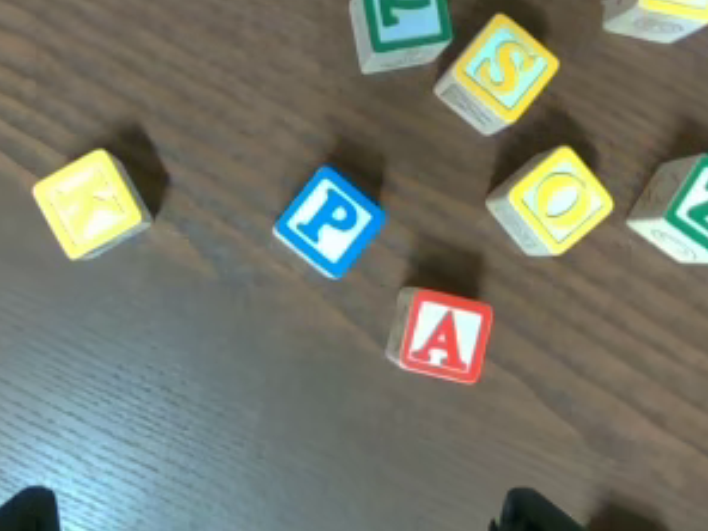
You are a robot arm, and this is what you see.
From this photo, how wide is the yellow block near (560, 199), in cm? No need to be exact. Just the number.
3

